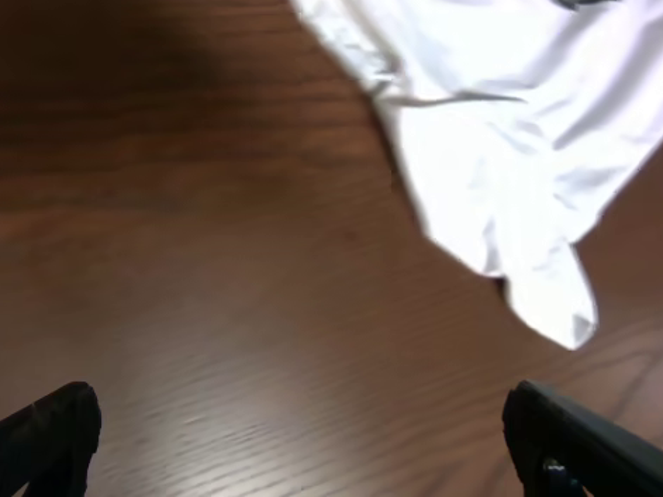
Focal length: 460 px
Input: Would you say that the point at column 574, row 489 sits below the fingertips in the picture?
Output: yes
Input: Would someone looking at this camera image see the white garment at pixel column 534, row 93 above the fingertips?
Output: yes
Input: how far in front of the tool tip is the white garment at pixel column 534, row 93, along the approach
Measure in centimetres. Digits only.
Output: 23.1
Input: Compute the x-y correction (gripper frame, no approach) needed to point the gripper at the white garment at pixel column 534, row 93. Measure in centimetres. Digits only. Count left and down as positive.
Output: -14.6, -3.1
